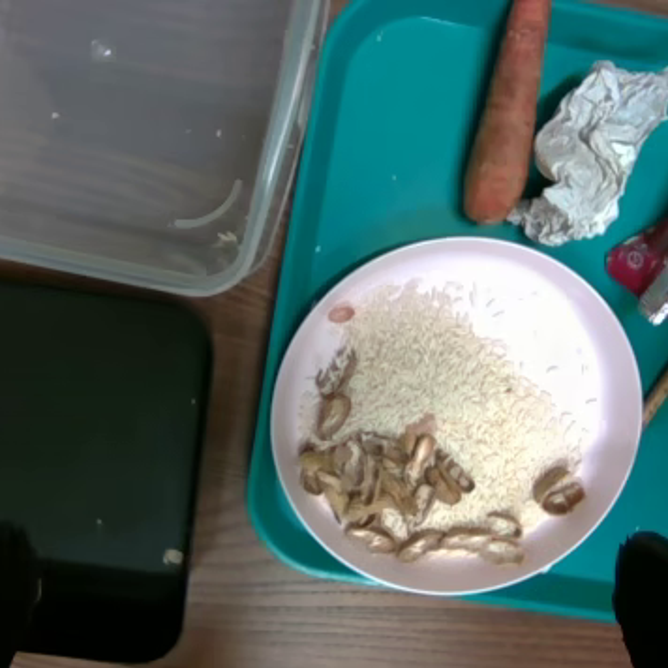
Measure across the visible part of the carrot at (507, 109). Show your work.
True span ~ 2.1 cm
Opposite edges: (487, 106), (535, 115)
Span in pixels = sqrt((535 - 487)**2 + (115 - 106)**2) = 49 px
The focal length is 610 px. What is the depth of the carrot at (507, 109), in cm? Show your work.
Distance = focal length * true span / span in pixels = 610 * 2.1 / 49 = 26.1 cm
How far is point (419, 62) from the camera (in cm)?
29.2
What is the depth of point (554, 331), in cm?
30.9
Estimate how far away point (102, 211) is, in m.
0.30
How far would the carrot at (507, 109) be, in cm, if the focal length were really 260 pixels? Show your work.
Distance = focal length * true span / span in pixels = 260 * 2.1 / 49 = 11.1 cm
